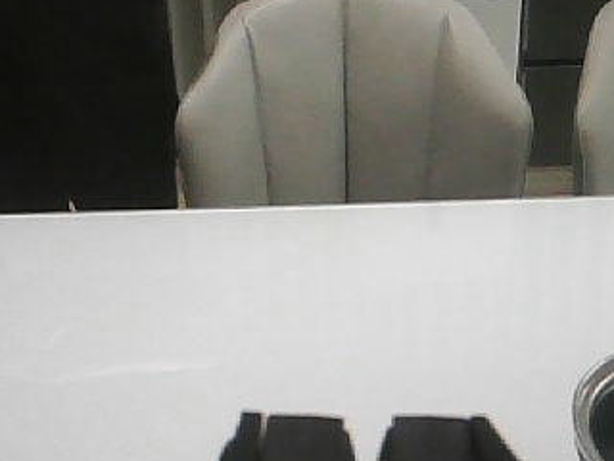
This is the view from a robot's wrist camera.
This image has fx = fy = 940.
Operator: If I drew a straight line from the surface at x=219, y=73 to the surface at x=534, y=214, how long would it be? Measure in centimeters.
Robot: 54 centimetres
Operator: What's the range from the camera to the surface at x=357, y=56? Measure in centimeters.
Robot: 131 centimetres
Operator: Identify whichever of the surface at x=106, y=296 and the surface at x=438, y=10 lies farther from the camera.
Robot: The surface at x=438, y=10
Operator: Compared with the surface at x=534, y=214, is the surface at x=355, y=164 closer to the camera?
Robot: No
